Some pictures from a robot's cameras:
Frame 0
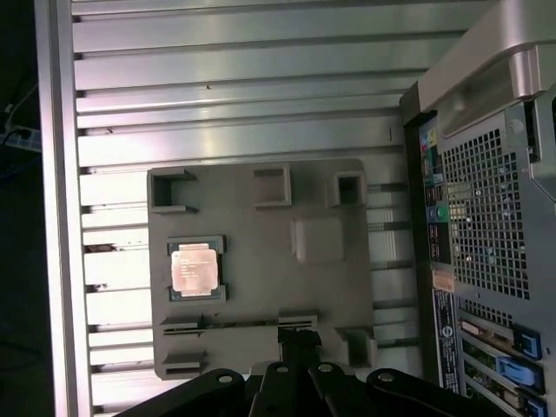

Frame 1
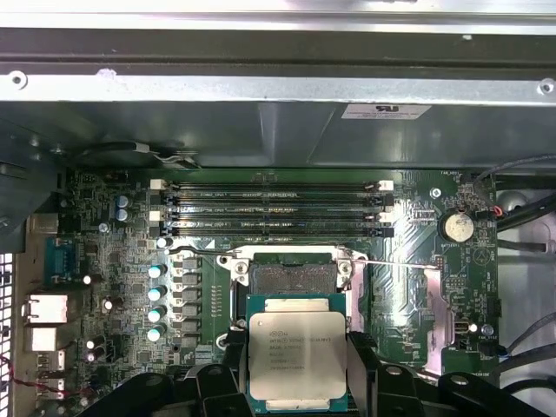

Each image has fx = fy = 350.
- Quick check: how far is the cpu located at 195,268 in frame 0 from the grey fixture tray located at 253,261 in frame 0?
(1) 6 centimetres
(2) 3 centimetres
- 1
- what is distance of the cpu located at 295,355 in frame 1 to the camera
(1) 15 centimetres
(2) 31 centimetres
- 1
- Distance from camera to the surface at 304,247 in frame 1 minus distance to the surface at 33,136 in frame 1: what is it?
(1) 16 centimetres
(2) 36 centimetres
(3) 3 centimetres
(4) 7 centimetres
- 4
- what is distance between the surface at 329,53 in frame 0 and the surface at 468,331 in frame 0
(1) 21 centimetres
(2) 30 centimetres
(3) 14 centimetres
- 2
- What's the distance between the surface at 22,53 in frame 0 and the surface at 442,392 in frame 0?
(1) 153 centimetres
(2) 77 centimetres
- 1
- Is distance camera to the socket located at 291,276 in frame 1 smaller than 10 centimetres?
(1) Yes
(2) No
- 2
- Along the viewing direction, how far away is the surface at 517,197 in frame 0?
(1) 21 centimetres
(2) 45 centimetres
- 1
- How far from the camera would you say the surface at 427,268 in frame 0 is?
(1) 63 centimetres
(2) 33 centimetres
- 2
